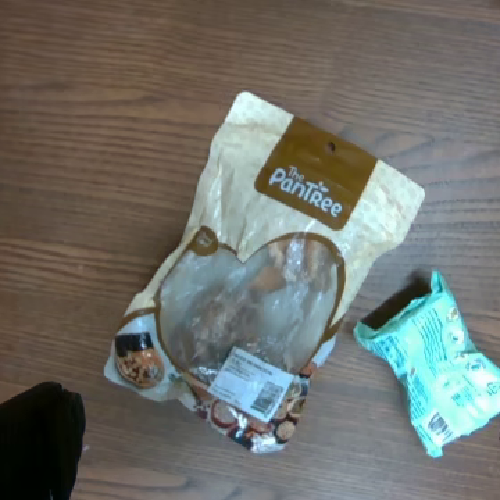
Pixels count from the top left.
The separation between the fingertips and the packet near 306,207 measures 22.1 centimeters.
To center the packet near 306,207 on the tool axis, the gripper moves 1.3 centimeters to the right and 3.6 centimeters down.
